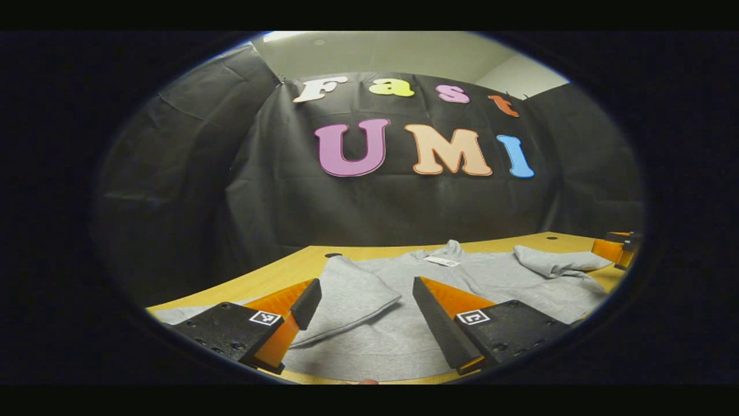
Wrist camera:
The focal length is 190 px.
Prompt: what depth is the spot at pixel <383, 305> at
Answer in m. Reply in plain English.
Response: About 0.183 m from the camera.

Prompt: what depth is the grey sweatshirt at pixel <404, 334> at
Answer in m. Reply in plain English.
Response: About 0.147 m from the camera.

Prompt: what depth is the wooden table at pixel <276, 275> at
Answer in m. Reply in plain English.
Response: About 0.345 m from the camera.

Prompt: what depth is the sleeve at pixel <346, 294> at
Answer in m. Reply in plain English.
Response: About 0.218 m from the camera.

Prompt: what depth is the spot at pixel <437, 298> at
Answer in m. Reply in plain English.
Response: About 0.104 m from the camera.

